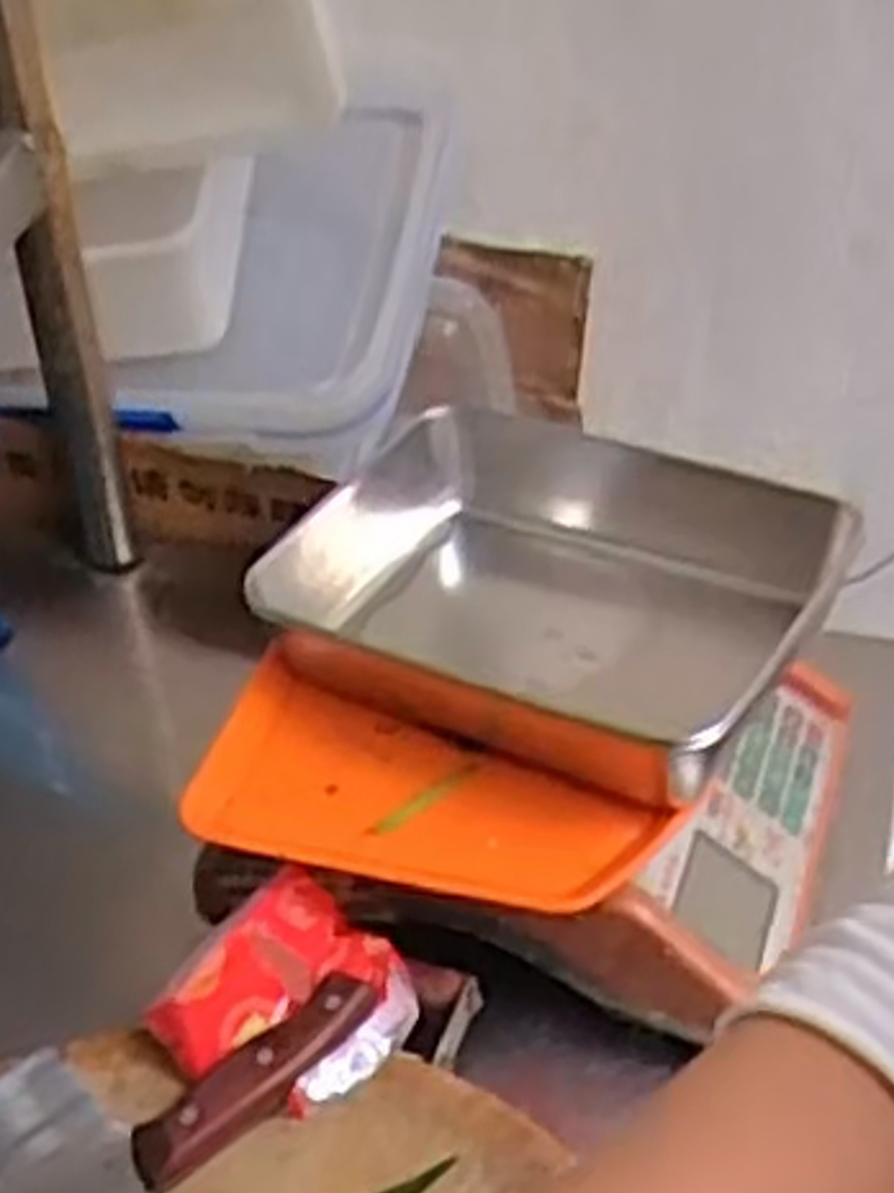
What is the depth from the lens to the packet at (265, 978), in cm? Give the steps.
Edges: (335, 902), (181, 1076)
True span parallel to the image plane ≈ 10.2 cm
Span in the image = √((335 − 181)² + (1076 − 902)²) = 232 px
Focal length ≈ 1640 px
Depth = focal length × true span ÷ span in the image = 1640 × 10.2 ÷ 232 = 72.1 cm
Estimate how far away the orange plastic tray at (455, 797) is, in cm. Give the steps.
Edges: (212, 737), (619, 890)
True span parallel to the image plane ≈ 19.1 cm
Span in the image = √((619 − 212)² + (890 − 737)²) = 435 px
Depth = focal length × true span ÷ span in the image = 1640 × 19.1 ÷ 435 = 72.0 cm
